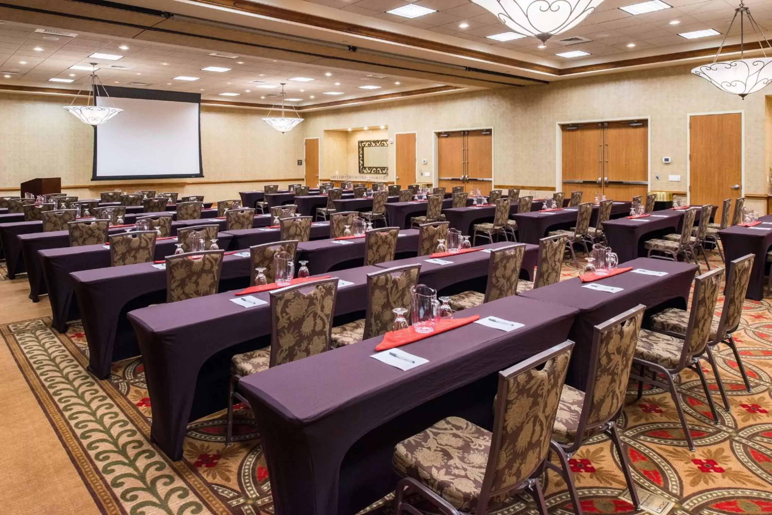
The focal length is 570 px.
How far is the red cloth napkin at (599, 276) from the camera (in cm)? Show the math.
Opposite edges: (578, 277), (633, 268)
Real size ~ 37.4 cm
Size in the image = sqrt((633 - 578)**2 + (277 - 268)**2) = 56 px
Distance = focal length * real size / size in the image = 570 * 37.4 / 56 = 380.7 cm
